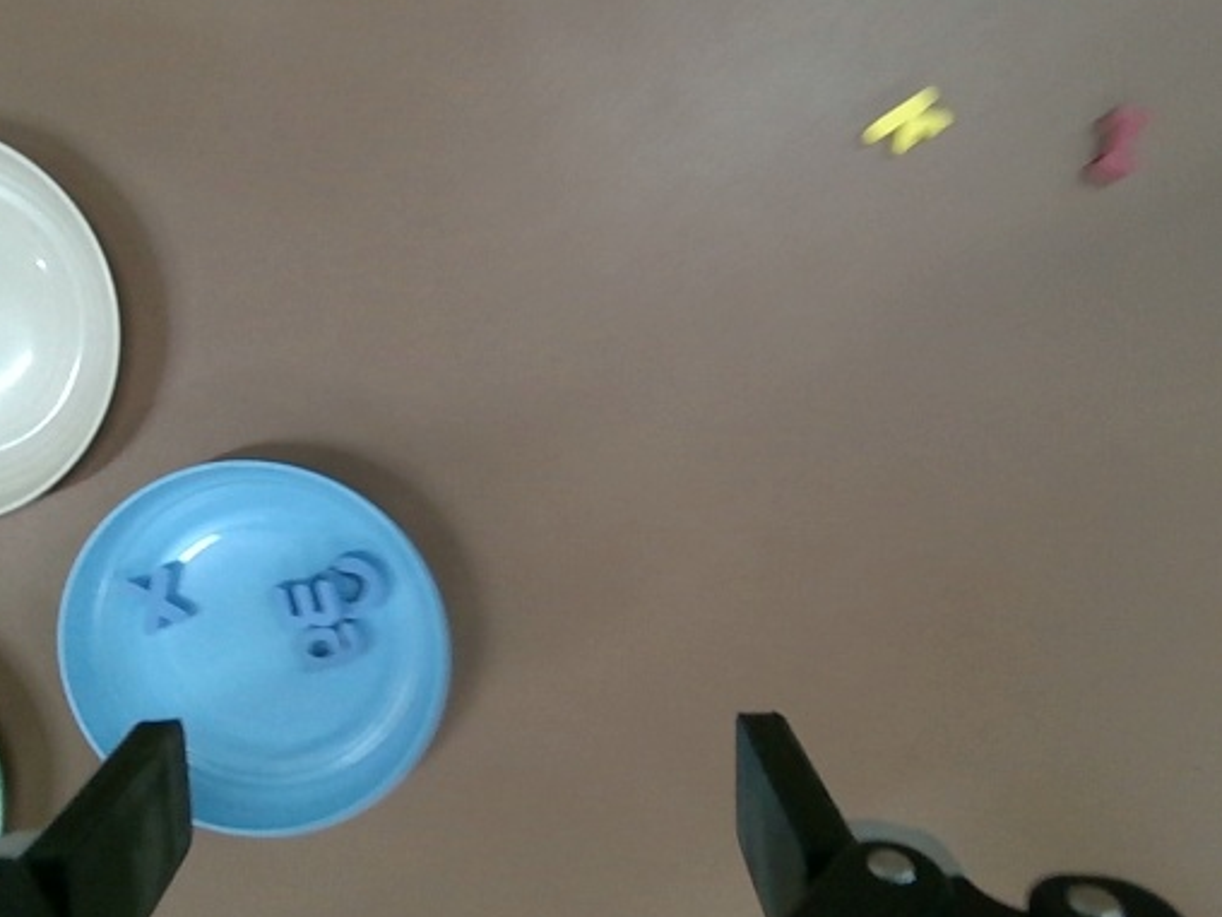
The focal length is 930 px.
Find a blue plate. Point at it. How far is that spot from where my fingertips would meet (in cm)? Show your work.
Where the fingertips would meet: pixel (466, 728), depth ≈ 16.4 cm
Blue plate: pixel (246, 602), depth ≈ 48.7 cm
Forward = object depth - fingertip depth = 48.7 - 16.4 = 32.3 cm
Right of the fingertips ≈ -13.6 cm
Down from the fingertips ≈ 5.2 cm
Straight-line distance = √(forward² + right² + down²) = √(32.3² + (-13.6)² + 5.2²) = 35.4 cm
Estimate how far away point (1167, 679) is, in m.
0.492
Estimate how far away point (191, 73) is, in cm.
46.3
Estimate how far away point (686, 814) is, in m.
0.506
